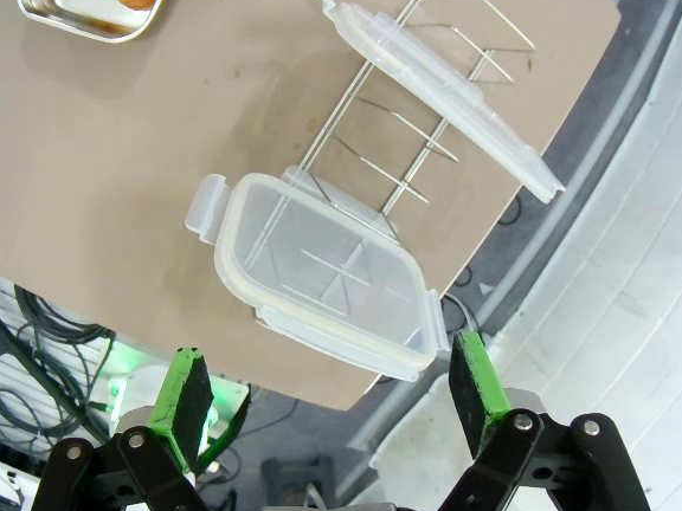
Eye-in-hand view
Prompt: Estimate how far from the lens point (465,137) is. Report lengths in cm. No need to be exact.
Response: around 40 cm

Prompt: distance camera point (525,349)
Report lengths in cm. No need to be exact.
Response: around 157 cm

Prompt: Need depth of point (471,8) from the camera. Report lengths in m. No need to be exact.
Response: around 0.34 m

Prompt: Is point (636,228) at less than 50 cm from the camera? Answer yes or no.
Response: no

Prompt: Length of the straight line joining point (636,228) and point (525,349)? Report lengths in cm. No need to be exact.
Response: around 64 cm

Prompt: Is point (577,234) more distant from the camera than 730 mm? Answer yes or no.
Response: yes

